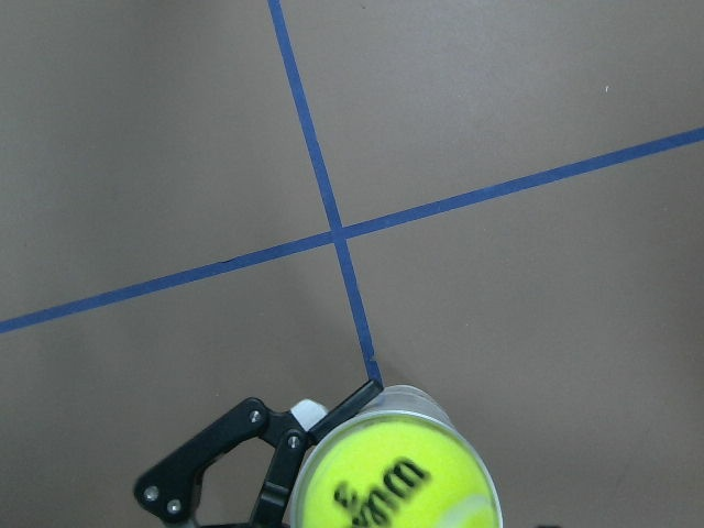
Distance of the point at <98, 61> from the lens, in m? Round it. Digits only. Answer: 0.45
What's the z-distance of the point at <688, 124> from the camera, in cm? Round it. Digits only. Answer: 40
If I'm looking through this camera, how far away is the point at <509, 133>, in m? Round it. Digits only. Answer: 0.41
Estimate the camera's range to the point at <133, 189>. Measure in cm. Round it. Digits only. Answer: 43
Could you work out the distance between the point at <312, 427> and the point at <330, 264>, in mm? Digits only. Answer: 210
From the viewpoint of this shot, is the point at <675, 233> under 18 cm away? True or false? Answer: false
